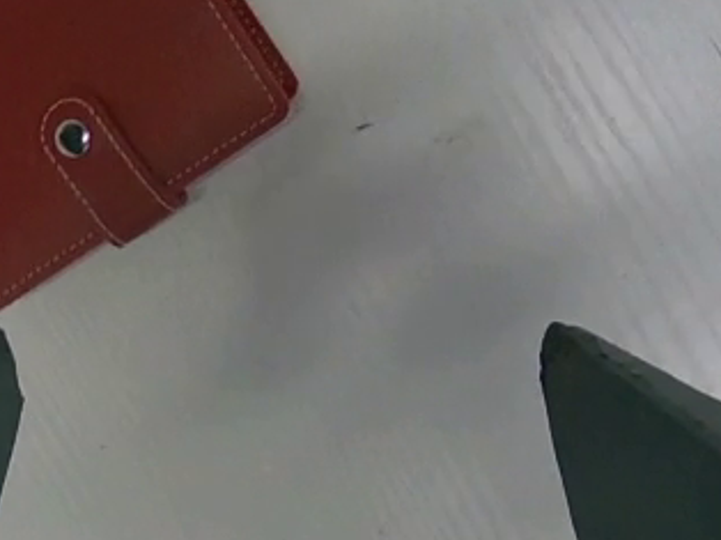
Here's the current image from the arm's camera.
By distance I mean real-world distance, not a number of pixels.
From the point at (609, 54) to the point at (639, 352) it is 76 millimeters.
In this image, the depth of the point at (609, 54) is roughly 226 millimeters.
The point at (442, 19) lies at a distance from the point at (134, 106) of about 82 millimeters.
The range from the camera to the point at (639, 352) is 236 millimeters.
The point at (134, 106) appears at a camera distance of 222 millimeters.
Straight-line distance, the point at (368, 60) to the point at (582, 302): 83 millimeters.
